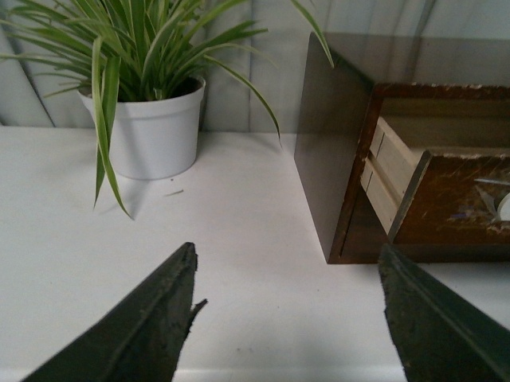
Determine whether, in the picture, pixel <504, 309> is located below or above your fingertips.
Below

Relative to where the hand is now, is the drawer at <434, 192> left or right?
Right

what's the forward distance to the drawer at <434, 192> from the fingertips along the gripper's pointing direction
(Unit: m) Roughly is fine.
0.10 m

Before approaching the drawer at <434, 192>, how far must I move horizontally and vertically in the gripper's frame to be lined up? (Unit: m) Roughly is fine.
Right 0.10 m and down 0.03 m

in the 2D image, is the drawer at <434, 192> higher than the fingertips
Yes

